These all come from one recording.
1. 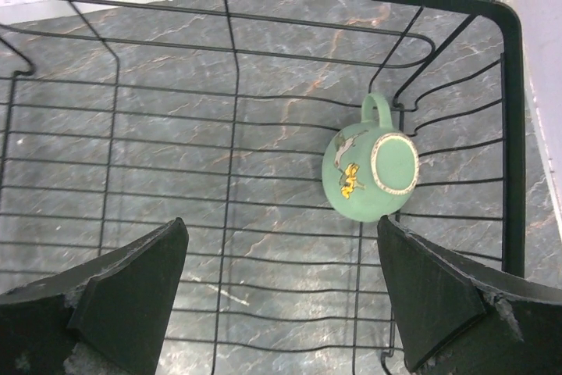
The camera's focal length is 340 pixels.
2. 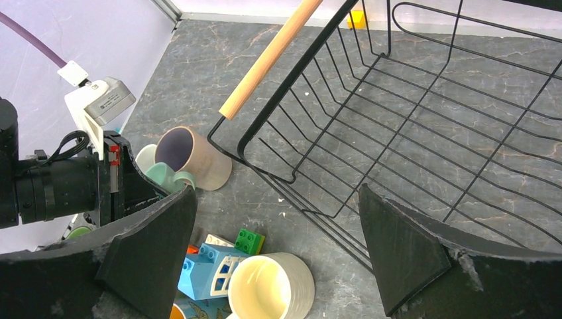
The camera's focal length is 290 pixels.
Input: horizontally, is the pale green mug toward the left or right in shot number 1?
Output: right
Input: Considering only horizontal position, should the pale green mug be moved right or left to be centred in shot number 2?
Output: right
